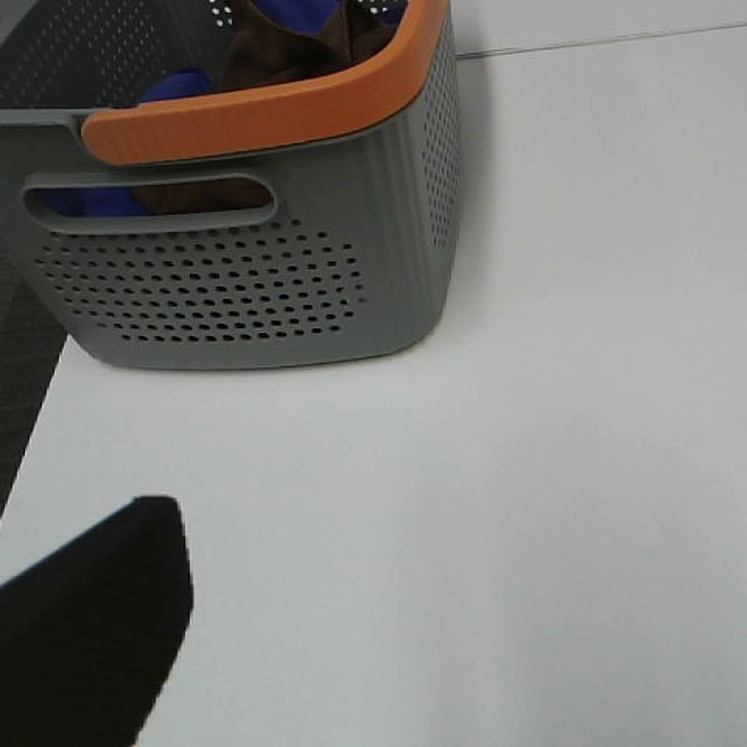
Would you need to slide right to line up with the towel at x=282, y=50? Answer yes or no.
No
How far does the hand have to reach forward to get level with the towel at x=282, y=50 (centimeters)?
40.3
wrist cam says up or down from the gripper's centerline for the towel at x=282, y=50?
up
